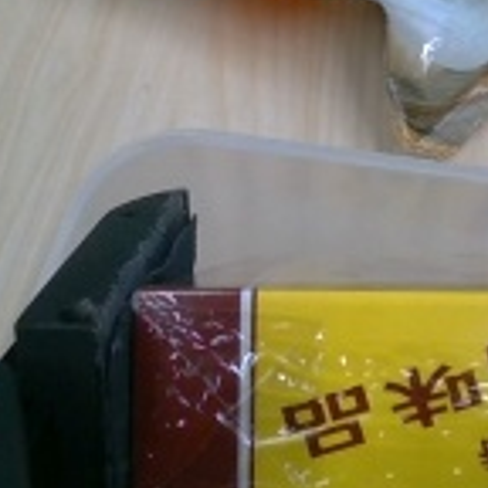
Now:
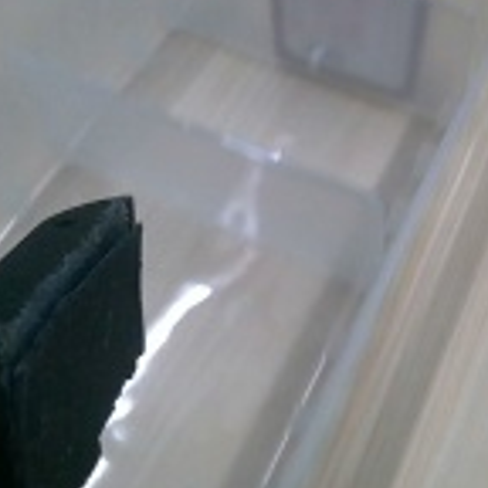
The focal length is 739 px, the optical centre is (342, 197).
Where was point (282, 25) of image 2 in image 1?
hidden
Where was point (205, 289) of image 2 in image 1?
out of view
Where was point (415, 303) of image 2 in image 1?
out of view
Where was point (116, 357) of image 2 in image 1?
on the gripper
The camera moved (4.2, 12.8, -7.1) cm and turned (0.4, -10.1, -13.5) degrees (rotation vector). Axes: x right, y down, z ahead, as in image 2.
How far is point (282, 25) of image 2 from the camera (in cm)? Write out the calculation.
Match in image 1: hidden, so can't triangulate
Estimated depth ~ 27.7 cm
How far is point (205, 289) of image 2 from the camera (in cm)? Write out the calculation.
Match in image 1: out of view, so can't triangulate
Estimated depth ~ 24.7 cm
